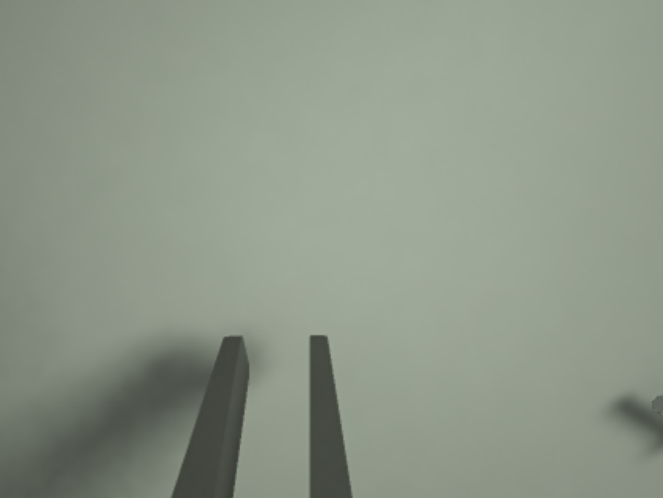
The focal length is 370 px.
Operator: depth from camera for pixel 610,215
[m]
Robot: ~0.126 meters
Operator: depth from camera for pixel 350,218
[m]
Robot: ~0.109 meters
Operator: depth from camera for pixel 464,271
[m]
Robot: ~0.124 meters
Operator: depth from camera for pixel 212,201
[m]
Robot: ~0.100 meters
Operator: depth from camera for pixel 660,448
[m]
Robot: ~0.190 meters
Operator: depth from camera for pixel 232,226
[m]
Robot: ~0.104 meters
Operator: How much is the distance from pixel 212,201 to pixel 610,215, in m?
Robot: ~0.126 meters
